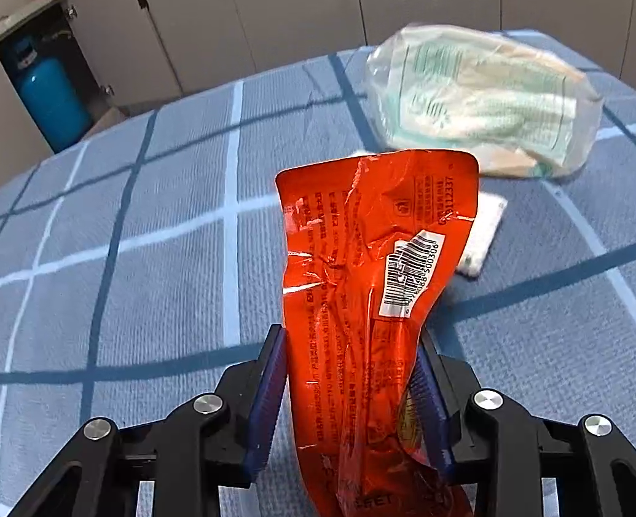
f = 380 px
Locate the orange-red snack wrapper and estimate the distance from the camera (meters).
<372, 264>, 0.116 m
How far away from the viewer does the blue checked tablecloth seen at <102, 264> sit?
0.255 m
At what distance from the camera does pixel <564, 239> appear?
0.183 m
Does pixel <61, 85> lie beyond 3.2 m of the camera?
nope
